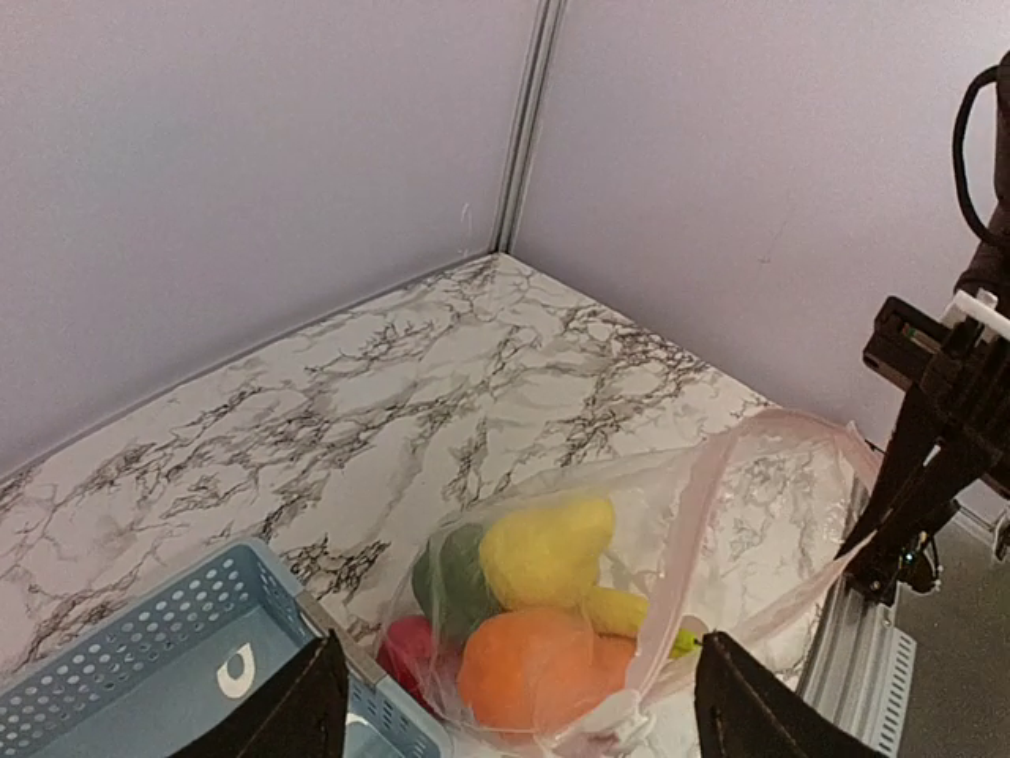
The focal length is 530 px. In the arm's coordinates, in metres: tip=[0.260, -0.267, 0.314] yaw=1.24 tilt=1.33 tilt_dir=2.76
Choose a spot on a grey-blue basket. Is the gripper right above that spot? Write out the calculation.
Grey-blue basket: pixel (142, 686)
Spot straight below the gripper: below the image
Offset right in the image ≈ -0.229 m
Offset up in the image ≈ 0.051 m
Image right, in the arm's axes = (cos(yaw), sin(yaw)) = (cos(1.24), sin(1.24)) = (0.325, 0.946)
Image up, in the arm's axes = (-sin(yaw), cos(yaw)) = (-0.946, 0.325)
Move = offset right * image right + offset up * image up = -0.229 * (0.325, 0.946) + 0.051 * (-0.946, 0.325) = (-0.123, -0.200) m
Target = tip + move = (0.260, -0.267) + (-0.123, -0.200) = (0.137, -0.467) m
Distance to move = sqrt((-0.123)^2 + (-0.200)^2) = 0.235 m
Lined up (within 0.02 m)? 0.235 >= 0.02, so no
